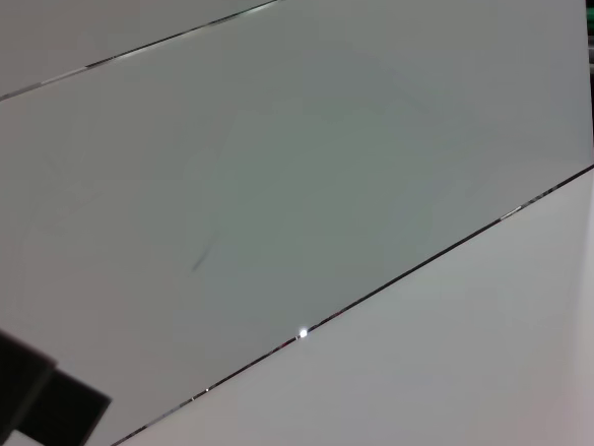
Could you estimate how far the spot at pixel (123, 117) is from the camera?
The distance between the lens and the spot at pixel (123, 117) is 59.4 cm.
The spot at pixel (355, 396) is how far from the camera?
In this image, the depth of the spot at pixel (355, 396) is roughly 66.5 cm.
Is it the spot at pixel (478, 278) or the spot at pixel (49, 57) that's closer to the camera?
Of the two, the spot at pixel (478, 278) and the spot at pixel (49, 57), the one nearest the camera is the spot at pixel (49, 57).
Of the spot at pixel (515, 233) and the spot at pixel (208, 389), which sits deeper in the scene?
Of the pair the spot at pixel (515, 233) and the spot at pixel (208, 389), the one farther out is the spot at pixel (515, 233).
